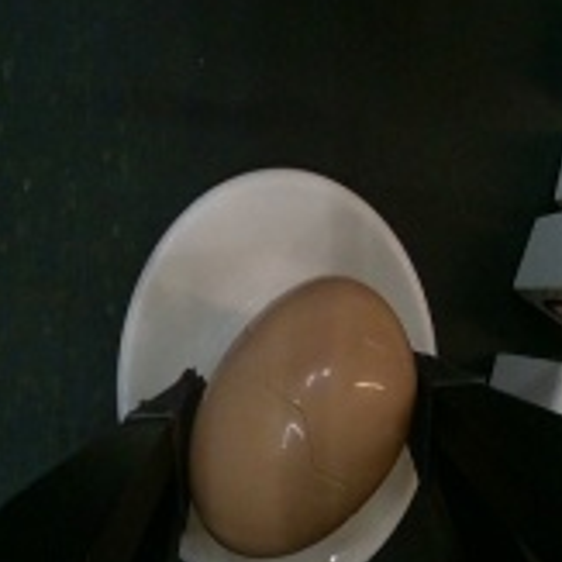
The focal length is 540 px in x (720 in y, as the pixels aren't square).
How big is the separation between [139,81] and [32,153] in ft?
0.13

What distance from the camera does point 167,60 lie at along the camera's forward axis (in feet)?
0.60

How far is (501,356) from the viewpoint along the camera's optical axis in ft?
0.63

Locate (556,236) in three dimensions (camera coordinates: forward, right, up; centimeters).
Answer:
(18.6, 9.6, 1.2)

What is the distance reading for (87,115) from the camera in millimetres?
179

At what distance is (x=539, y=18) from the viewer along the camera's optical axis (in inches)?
8.05

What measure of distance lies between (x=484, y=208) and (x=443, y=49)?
0.05 meters

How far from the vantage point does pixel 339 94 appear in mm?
192

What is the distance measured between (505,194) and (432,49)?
1.90 inches

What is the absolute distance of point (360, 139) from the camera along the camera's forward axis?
0.631 ft

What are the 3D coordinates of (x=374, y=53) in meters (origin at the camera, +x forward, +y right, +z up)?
(0.194, 0.033, 0.061)

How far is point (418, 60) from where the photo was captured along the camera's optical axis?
0.645 feet

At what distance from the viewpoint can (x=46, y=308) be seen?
0.574 feet

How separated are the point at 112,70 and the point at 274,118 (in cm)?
5.5

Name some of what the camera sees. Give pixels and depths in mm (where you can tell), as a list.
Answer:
- smooth tan egg (305,425)
- small flat round white plate (208,287): 173 mm
